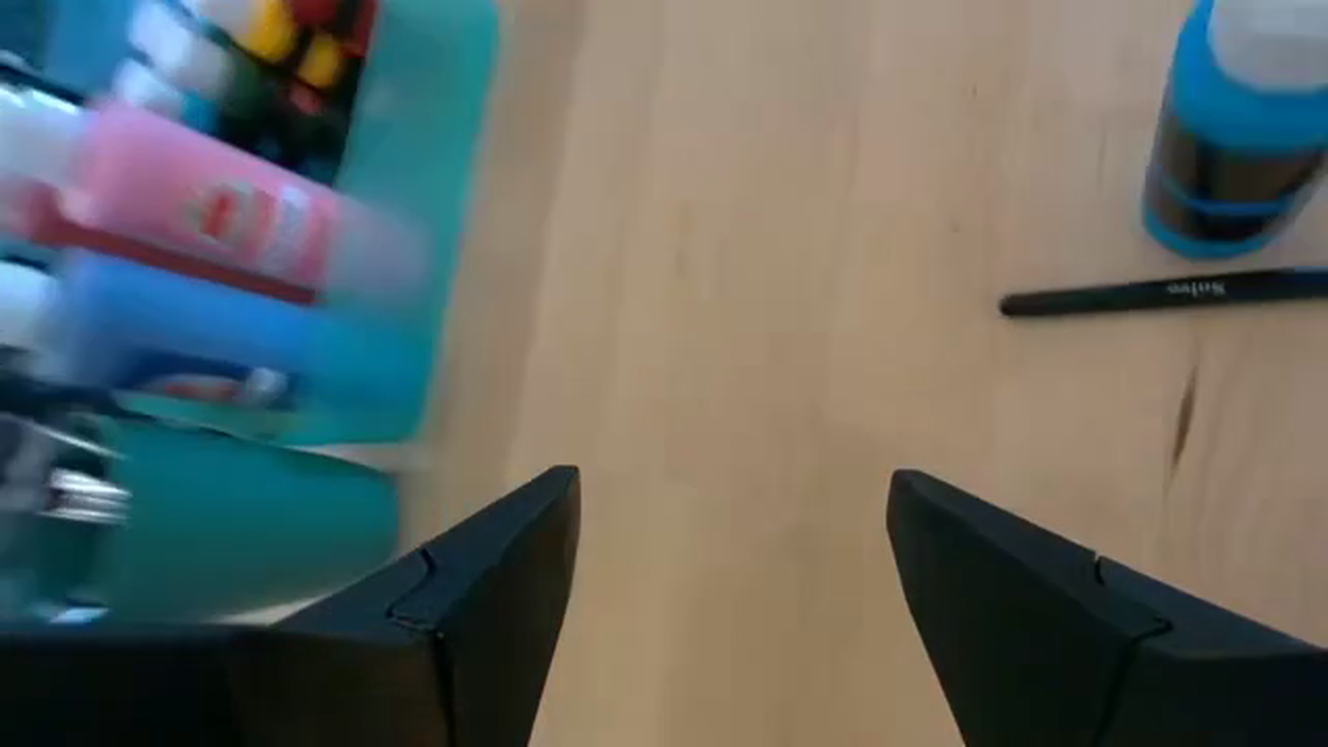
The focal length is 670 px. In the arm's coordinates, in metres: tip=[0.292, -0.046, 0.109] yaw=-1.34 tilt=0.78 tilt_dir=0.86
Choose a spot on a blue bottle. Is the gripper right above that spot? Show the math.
Blue bottle: pixel (1241, 127)
Spot straight below the gripper: (894, 524)
Gap right in the image ≈ 0.083 m
Gap up in the image ≈ 0.067 m
Image right, in the arm's axes = (cos(yaw), sin(yaw)) = (cos(-1.34), sin(-1.34)) = (0.229, -0.973)
Image up, in the arm's axes = (-sin(yaw), cos(yaw)) = (0.973, 0.229)
Move = gap right * image right + gap up * image up = 0.083 * (0.229, -0.973) + 0.067 * (0.973, 0.229) = (0.084, -0.065) m
New position = tip + move = (0.292, -0.046) + (0.084, -0.065) = (0.376, -0.111) m
Distance to move = sqrt(0.084^2 + (-0.065)^2) = 0.106 m
Lined up (within 0.02 m)? 0.106 >= 0.02, so no
